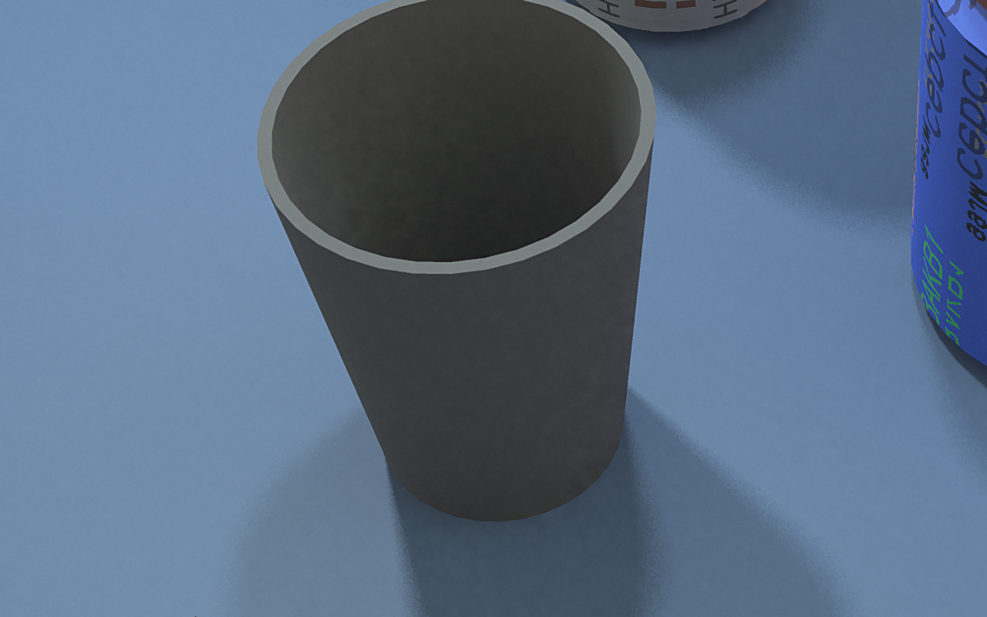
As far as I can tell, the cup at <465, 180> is 56 cm from the camera.
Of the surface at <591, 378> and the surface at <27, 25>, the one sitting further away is the surface at <27, 25>.
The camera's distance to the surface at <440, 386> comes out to 51 cm.
